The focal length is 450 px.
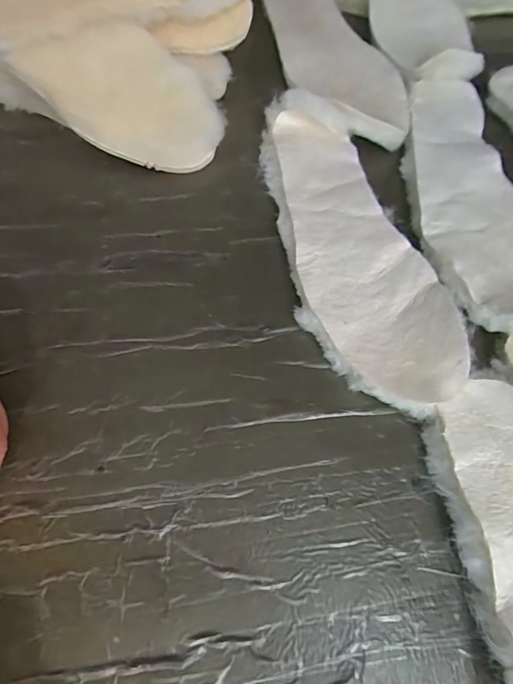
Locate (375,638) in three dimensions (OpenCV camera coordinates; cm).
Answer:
(6.3, 15.7, 23.7)

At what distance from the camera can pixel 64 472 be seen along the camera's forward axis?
0.27 meters

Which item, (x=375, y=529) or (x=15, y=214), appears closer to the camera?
(x=375, y=529)

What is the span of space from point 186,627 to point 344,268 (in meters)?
0.24

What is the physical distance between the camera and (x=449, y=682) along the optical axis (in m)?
0.23

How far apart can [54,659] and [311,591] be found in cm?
13.6

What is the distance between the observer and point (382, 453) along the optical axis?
28.1 centimetres

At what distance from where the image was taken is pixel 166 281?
12.85 inches

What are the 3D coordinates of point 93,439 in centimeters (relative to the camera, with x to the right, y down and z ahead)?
(-10.0, 6.0, 27.3)

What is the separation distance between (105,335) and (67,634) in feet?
0.56

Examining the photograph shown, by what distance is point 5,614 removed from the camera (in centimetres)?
23.3

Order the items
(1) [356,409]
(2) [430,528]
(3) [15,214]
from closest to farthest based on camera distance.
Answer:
(2) [430,528] < (1) [356,409] < (3) [15,214]

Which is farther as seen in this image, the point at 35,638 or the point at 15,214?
the point at 15,214

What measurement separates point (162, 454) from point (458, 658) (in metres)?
0.20

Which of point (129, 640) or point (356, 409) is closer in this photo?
point (129, 640)

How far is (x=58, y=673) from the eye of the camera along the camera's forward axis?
222 mm

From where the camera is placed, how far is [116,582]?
241 millimetres

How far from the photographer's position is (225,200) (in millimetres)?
365

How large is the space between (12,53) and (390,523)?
1.370ft

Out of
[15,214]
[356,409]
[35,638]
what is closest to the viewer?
[35,638]

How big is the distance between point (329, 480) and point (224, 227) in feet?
0.67

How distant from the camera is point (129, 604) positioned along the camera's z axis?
0.776ft

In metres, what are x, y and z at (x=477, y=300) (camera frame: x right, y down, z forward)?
(0.155, -0.029, 0.312)
